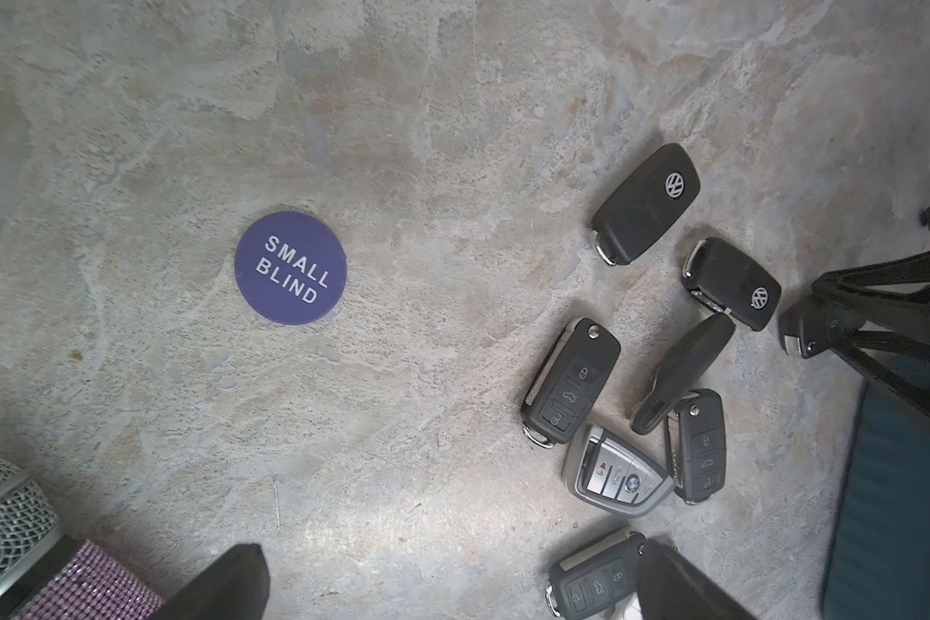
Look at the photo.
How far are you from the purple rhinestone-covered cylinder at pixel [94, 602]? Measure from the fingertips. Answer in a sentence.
The Euclidean distance from the gripper fingertips to the purple rhinestone-covered cylinder at pixel [94, 602] is 0.150 metres.
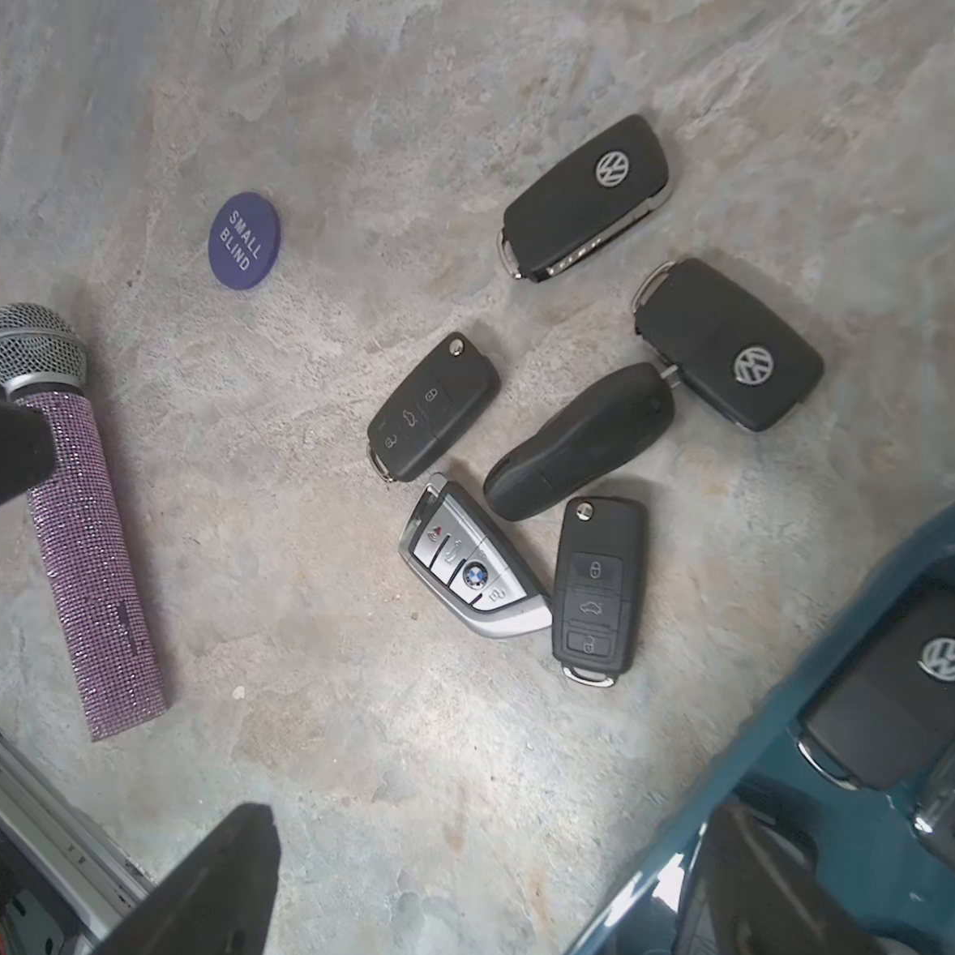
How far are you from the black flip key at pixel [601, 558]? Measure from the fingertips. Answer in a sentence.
The Euclidean distance from the gripper fingertips to the black flip key at pixel [601, 558] is 0.131 metres.
